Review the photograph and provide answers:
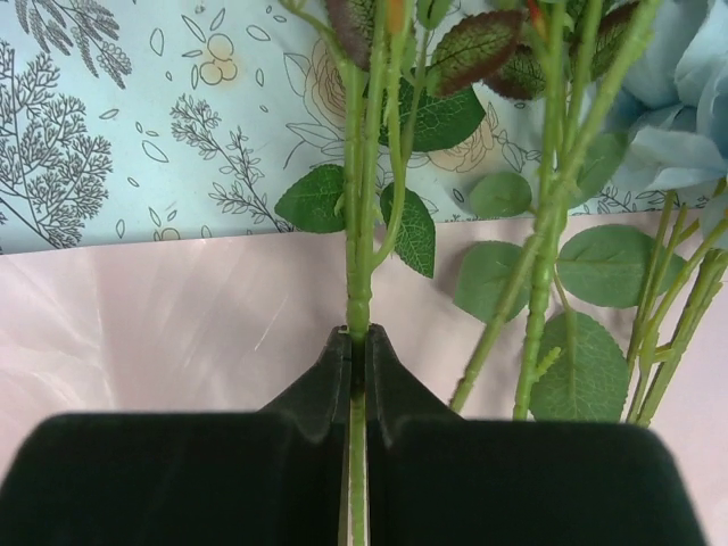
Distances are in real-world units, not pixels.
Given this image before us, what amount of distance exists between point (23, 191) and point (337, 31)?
0.139 meters

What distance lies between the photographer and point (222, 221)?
16.9 cm

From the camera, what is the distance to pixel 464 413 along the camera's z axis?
0.590ft

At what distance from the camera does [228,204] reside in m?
0.168

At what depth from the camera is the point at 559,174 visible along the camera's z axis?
5.78 inches

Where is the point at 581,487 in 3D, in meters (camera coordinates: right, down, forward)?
(0.015, 0.014, 0.031)

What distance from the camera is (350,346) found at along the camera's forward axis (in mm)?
122

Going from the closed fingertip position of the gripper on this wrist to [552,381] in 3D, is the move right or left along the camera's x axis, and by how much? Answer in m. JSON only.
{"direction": "right", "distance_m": 0.067}

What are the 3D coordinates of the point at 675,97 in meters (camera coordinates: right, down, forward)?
(0.097, -0.057, 0.139)

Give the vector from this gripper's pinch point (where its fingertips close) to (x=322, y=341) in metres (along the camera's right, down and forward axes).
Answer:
(-0.015, 0.006, 0.025)

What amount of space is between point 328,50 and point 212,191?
0.219ft

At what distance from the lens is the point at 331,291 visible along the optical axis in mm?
171

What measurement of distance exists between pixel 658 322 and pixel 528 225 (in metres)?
0.060

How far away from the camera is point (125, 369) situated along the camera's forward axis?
177 millimetres

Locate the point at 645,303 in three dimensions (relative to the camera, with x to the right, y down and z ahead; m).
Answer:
(0.105, 0.009, 0.166)

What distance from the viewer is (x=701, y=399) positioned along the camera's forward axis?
180mm

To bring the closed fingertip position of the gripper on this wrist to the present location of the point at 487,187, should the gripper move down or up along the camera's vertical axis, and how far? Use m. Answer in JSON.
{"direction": "up", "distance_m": 0.053}

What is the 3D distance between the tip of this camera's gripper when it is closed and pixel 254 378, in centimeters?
5.5

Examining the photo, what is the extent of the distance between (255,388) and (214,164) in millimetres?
88

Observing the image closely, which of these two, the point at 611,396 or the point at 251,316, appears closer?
the point at 611,396

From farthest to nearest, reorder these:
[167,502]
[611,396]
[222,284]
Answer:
[222,284] > [611,396] > [167,502]

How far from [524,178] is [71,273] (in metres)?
0.178

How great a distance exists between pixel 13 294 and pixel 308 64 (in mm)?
144

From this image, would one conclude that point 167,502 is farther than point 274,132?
No

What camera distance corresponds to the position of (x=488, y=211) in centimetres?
16.5

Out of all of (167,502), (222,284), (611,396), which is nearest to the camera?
(167,502)
